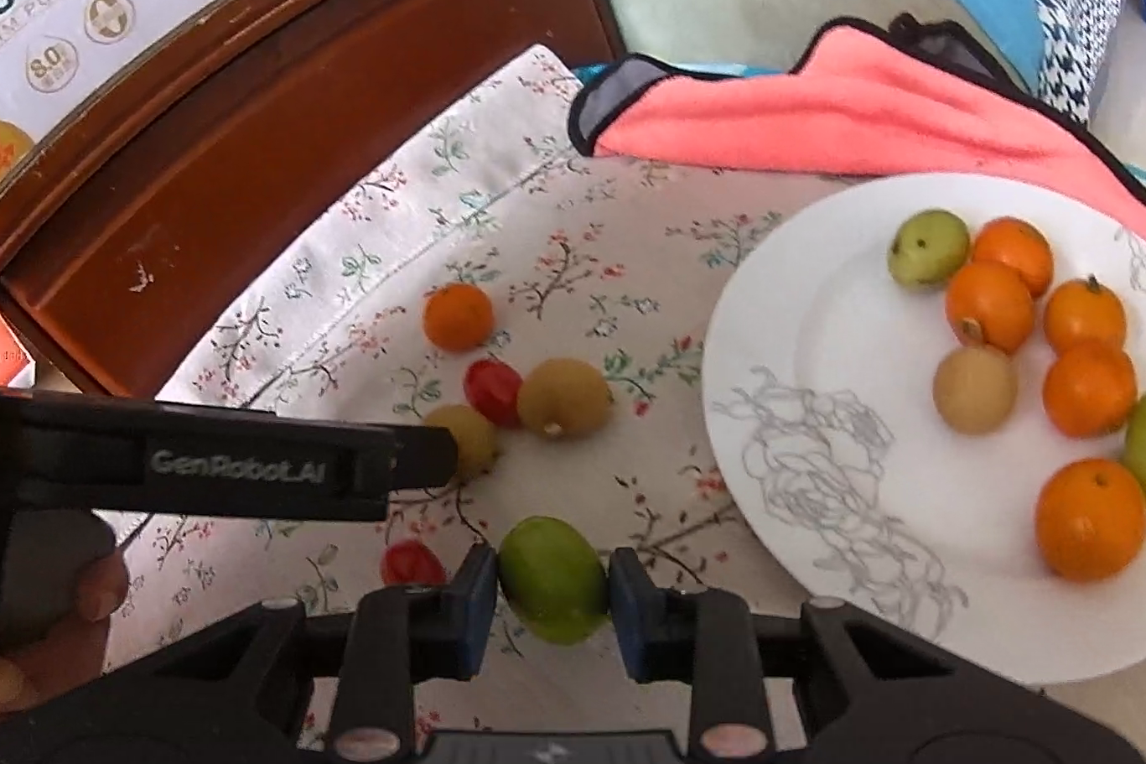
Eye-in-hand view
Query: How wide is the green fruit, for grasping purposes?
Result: 29mm
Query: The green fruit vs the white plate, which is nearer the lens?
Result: The green fruit
